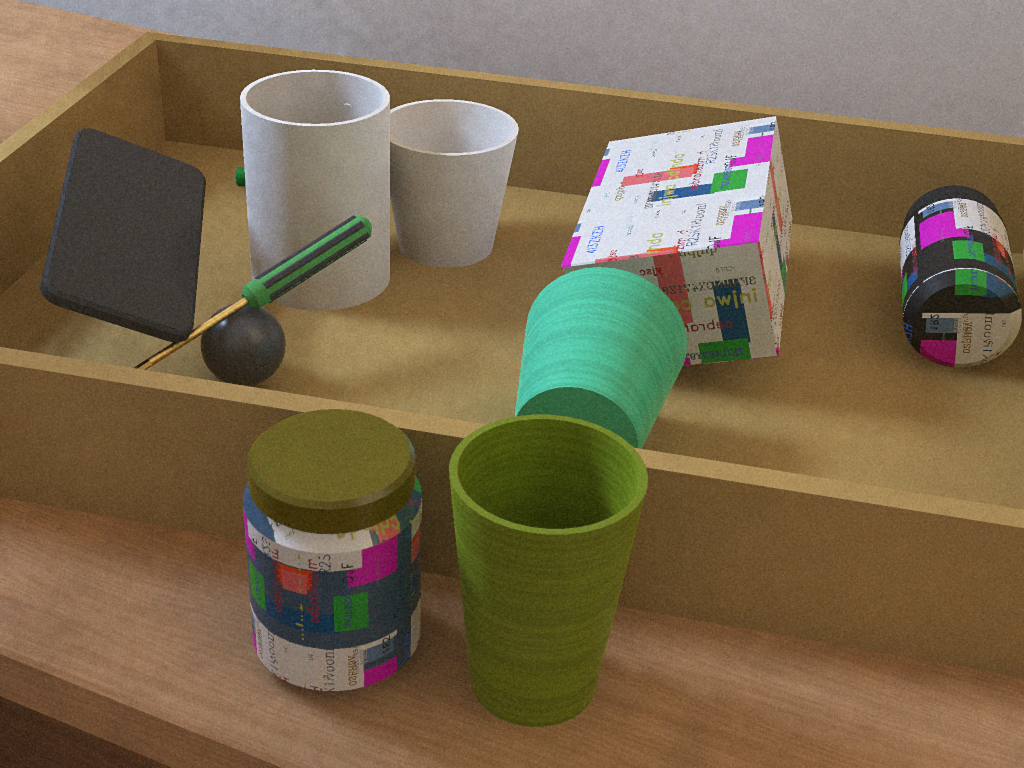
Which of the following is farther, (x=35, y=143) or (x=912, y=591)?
(x=35, y=143)

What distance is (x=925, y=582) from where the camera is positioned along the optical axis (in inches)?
22.05

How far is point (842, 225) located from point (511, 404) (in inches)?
11.91

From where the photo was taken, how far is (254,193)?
76.7 centimetres

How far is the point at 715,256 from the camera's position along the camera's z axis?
2.273ft

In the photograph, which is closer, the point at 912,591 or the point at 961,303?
the point at 912,591

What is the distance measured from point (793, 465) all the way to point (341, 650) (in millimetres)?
262

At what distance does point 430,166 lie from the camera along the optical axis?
31.18 inches

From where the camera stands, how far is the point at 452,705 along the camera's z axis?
1.799ft

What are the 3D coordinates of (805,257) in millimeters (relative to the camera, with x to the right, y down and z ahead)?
(182, -78, 871)

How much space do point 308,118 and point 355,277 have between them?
0.328 ft

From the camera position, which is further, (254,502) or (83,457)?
(83,457)

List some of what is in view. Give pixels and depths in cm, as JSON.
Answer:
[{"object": "cup", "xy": [542, 574], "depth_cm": 48.7}]

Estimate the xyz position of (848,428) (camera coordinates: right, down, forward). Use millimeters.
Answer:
(172, 23, 716)

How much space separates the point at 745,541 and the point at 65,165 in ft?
1.612

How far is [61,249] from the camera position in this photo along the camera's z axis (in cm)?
67.4

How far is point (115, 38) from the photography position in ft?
3.754

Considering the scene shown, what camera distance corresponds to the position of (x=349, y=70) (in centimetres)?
91.7
